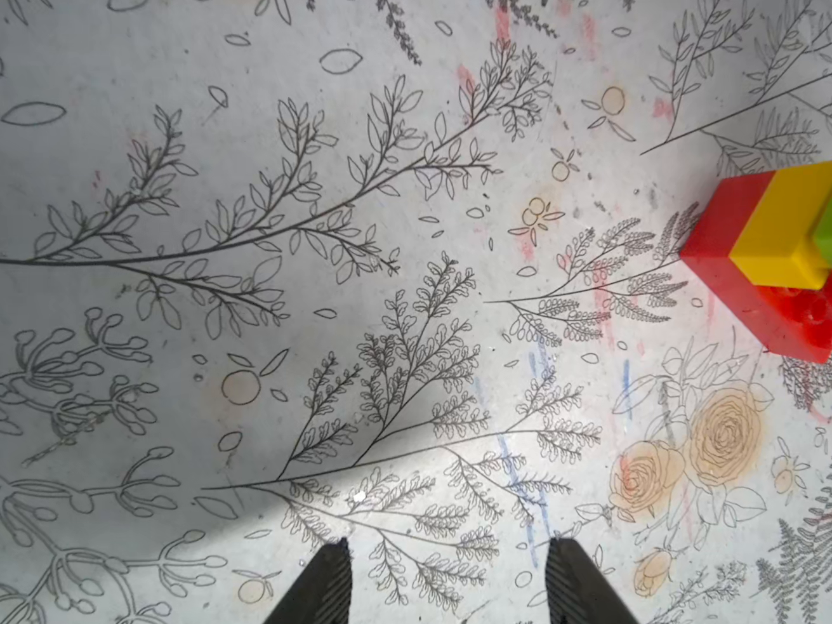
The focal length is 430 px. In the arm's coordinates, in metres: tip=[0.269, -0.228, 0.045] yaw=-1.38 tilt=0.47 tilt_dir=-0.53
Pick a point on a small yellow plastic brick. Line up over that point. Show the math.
Small yellow plastic brick: at (775, 254)
Going straight down, the gripper lands at: (404, 480)
Offset right in the picture ≈ 0.098 m
Offset up in the picture ≈ 0.063 m
Picture right, in the arm's axes = (cos(yaw), sin(yaw)) = (cos(-1.38), sin(-1.38)) = (0.190, -0.982)
Picture up, in the arm's axes = (-sin(yaw), cos(yaw)) = (0.982, 0.190)
Move = offset right × picture right + offset up × picture up = 0.098 × (0.190, -0.982) + 0.063 × (0.982, 0.190) = (0.080, -0.084) m
Target = tip + move = (0.269, -0.228) + (0.080, -0.084) = (0.349, -0.312) m
Distance to move = √(0.080² + (-0.084)²) = 0.116 m
Lined up before the move (within 0.02 m)? 0.116 ≥ 0.02, so no
